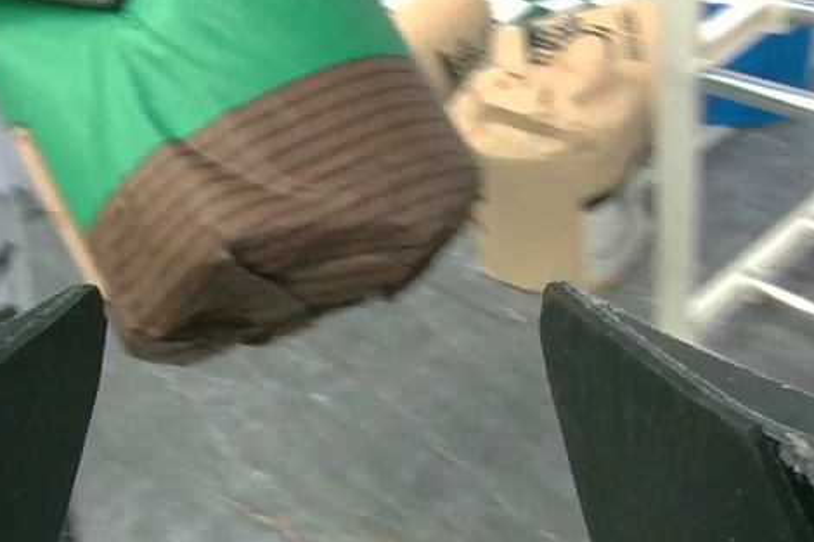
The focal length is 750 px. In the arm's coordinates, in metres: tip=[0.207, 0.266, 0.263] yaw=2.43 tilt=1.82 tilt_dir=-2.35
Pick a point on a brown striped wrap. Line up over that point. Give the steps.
Brown striped wrap: at (279, 220)
Going straight down, the gripper lands: below the picture
Error right in the picture ≈ -0.009 m
Error up in the picture ≈ 0.023 m
Picture right, in the arm's axes = (cos(yaw), sin(yaw)) = (cos(2.43), sin(2.43)) = (-0.757, 0.653)
Picture up, in the arm's axes = (-sin(yaw), cos(yaw)) = (-0.653, -0.757)
Move = error right · picture right + error up · picture up = -0.009 · (-0.757, 0.653) + 0.023 · (-0.653, -0.757) = (-0.008, -0.023) m
New position = tip + move = (0.207, 0.266) + (-0.008, -0.023) = (0.199, 0.243) m
Distance to move = √((-0.008)² + (-0.023)²) = 0.024 m
Lined up before moving (within 0.02 m)? 0.024 ≥ 0.02, so no
